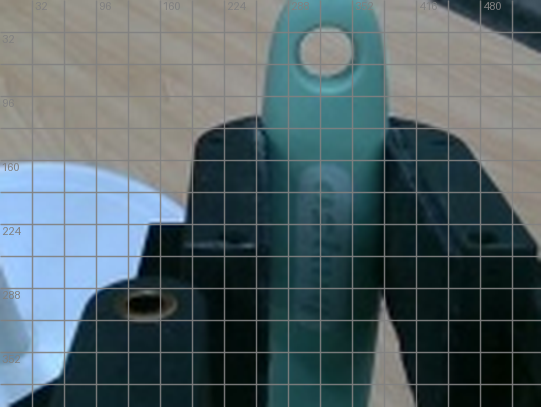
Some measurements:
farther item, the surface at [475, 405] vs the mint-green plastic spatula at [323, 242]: the mint-green plastic spatula at [323, 242]
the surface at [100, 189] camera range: 39.5 cm
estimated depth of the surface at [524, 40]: 152.2 cm
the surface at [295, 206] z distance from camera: 10.5 cm
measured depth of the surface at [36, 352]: 34.0 cm
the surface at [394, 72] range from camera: 47.1 cm
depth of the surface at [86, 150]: 42.4 cm
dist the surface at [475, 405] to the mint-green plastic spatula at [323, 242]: 3.2 cm
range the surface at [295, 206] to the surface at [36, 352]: 26.6 cm
